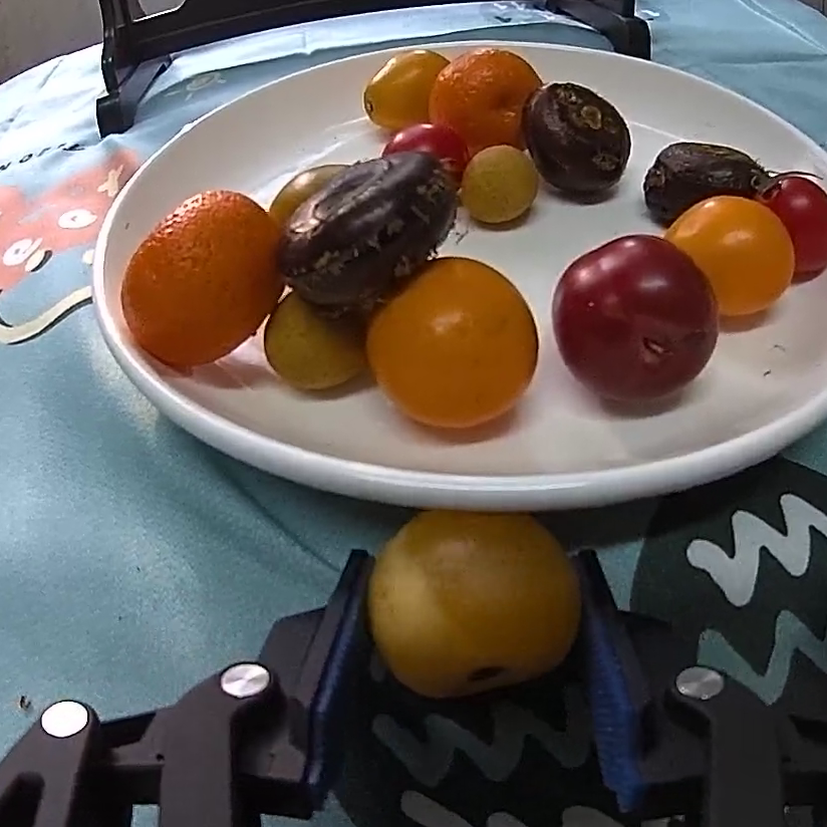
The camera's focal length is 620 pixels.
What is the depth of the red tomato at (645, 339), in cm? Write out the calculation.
True span ≈ 3.6 cm
Opposite edges: (601, 247), (670, 392)
Span in the image = √((670 − 601)² + (392 − 247)²) = 161 px
Distance from the camera = focal length × true span / span in the image = 620 × 3.6 / 161 = 13.9 cm
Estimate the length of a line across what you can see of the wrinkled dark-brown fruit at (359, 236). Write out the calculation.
True span ≈ 4.0 cm
Opposite edges: (296, 292), (441, 165)
Span in the image = √((441 − 296)² + (292 − 165)²) = 193 px
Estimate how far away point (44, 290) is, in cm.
19.1
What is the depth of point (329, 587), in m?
0.13
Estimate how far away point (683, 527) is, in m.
0.13
